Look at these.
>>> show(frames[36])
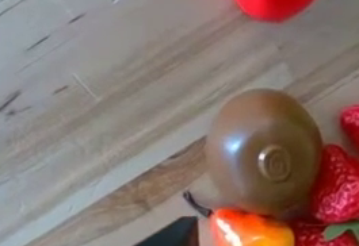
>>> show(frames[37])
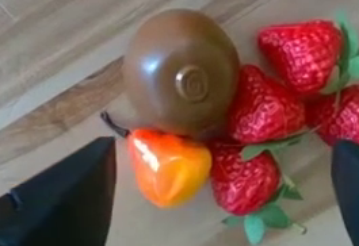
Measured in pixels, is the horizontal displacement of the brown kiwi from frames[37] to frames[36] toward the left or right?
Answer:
right
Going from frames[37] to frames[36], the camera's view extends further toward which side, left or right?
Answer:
left
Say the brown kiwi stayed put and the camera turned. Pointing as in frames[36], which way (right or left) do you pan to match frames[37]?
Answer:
right
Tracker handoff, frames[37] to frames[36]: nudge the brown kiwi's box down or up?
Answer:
down
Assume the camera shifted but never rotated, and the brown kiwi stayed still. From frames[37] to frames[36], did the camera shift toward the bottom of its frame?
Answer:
no
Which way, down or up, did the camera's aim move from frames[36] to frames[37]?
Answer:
down
